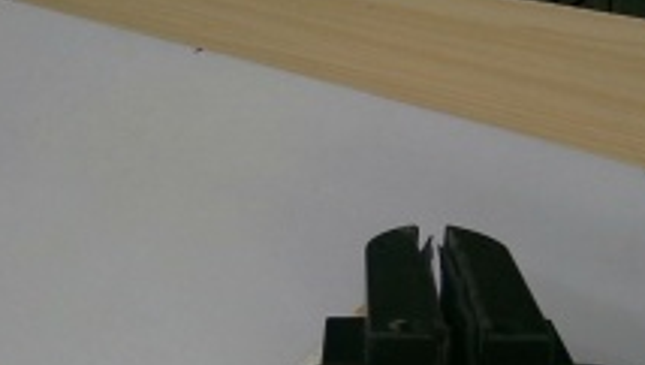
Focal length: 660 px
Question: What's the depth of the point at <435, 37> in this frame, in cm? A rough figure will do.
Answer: 31 centimeters, roughly.

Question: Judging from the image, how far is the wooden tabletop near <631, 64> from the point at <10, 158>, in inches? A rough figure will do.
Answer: They're about 10 inches apart.

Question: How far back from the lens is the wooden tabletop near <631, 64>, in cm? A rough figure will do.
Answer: Estimated at 26 centimeters.

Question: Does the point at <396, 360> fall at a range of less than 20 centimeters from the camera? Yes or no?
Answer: Yes.

